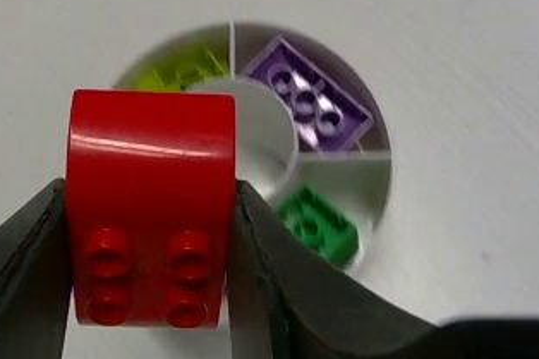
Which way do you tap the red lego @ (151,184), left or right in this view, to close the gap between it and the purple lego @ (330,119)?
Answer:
right
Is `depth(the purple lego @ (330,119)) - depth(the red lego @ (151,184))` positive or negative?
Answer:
positive
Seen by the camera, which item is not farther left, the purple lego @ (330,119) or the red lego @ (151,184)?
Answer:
the purple lego
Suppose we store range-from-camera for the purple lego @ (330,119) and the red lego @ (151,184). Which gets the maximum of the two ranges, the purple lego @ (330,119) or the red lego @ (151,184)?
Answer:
the purple lego
